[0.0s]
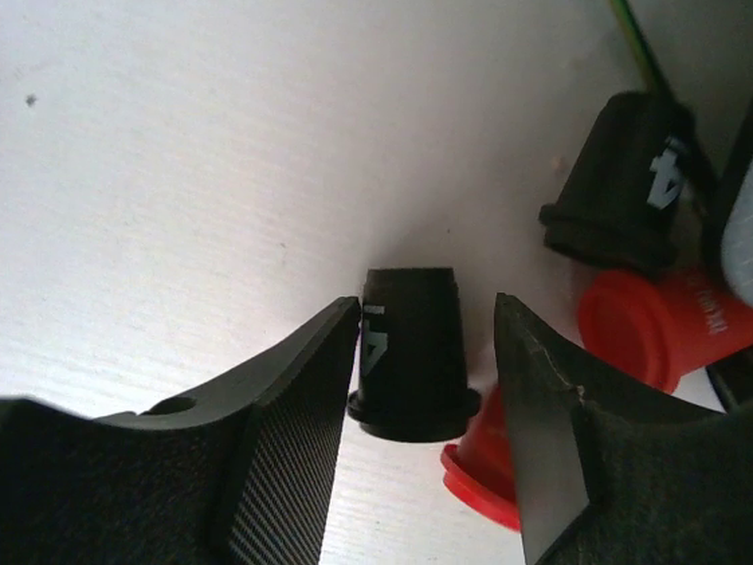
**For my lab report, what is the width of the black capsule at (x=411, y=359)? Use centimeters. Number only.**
2.7

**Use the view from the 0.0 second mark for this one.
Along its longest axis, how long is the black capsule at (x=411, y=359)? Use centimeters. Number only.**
4.3

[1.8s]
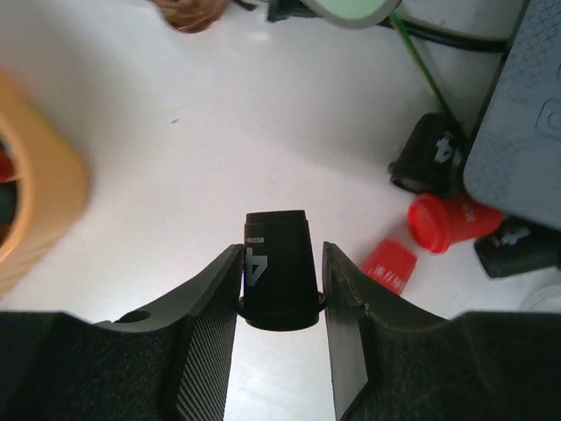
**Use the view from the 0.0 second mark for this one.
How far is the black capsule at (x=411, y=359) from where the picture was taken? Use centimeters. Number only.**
13.2

